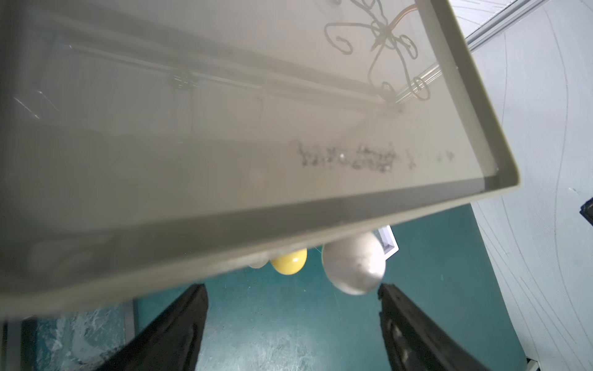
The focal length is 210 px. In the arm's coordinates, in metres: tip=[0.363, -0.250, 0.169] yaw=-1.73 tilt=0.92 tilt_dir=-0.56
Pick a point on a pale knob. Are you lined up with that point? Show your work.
Pale knob: at (352, 266)
Going straight down, the gripper lands at: (228, 277)
Error right in the picture ≈ 0.017 m
Error up in the picture ≈ 0.014 m
Picture right, in the arm's axes = (cos(yaw), sin(yaw)) = (cos(-1.73), sin(-1.73)) = (-0.159, -0.987)
Picture up, in the arm's axes = (-sin(yaw), cos(yaw)) = (0.987, -0.159)
Move = error right · picture right + error up · picture up = 0.017 · (-0.159, -0.987) + 0.014 · (0.987, -0.159) = (0.011, -0.019) m
Target = tip + move = (0.363, -0.250) + (0.011, -0.019) = (0.374, -0.269) m
Distance to move = √(0.011² + (-0.019)²) = 0.022 m
Lined up (within 0.02 m)? 0.022 ≥ 0.02, so no
